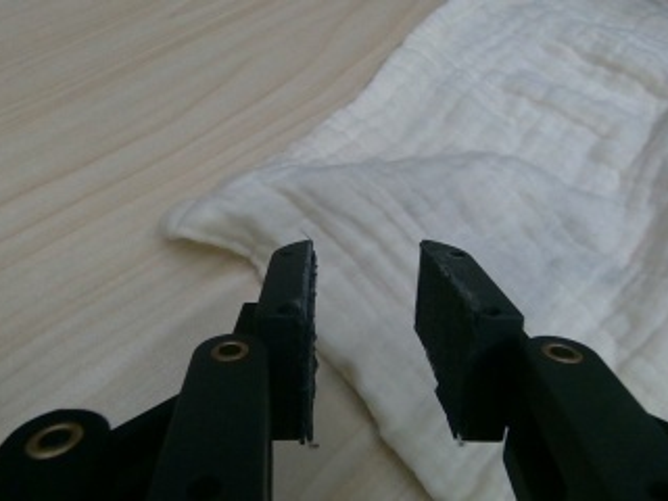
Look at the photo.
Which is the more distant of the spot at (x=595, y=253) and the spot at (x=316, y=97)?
The spot at (x=316, y=97) is further away.

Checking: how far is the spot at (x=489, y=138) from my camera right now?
Depth: 7.5 inches.

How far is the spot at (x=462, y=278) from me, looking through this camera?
3.4 inches from the camera.

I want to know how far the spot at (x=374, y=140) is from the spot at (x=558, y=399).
Approximately 5.6 inches.

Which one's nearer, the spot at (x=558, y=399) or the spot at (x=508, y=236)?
The spot at (x=558, y=399) is closest.

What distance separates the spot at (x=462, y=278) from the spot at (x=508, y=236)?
Around 3.6 inches.

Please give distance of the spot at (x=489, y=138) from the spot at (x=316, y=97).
Looks like 3.0 inches.

